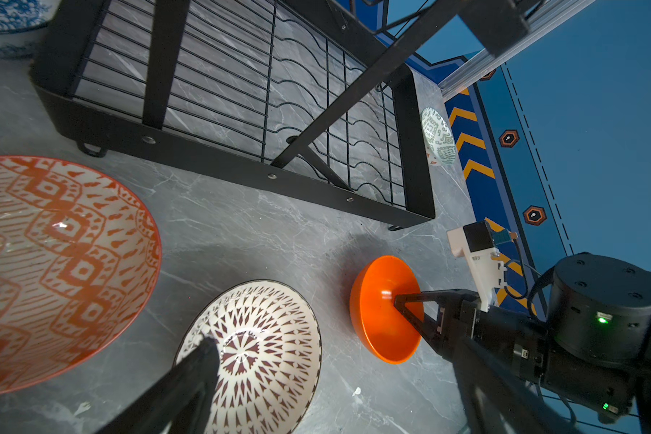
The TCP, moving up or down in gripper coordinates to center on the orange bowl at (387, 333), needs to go 18.2 cm down.
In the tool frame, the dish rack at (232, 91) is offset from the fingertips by 12.2 cm to the left, 7.9 cm up and 26.1 cm forward.
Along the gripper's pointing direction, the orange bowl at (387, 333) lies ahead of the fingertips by 15.3 cm.
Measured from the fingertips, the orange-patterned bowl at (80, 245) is 20.9 cm away.
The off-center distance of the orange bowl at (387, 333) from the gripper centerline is 6.5 cm to the right.
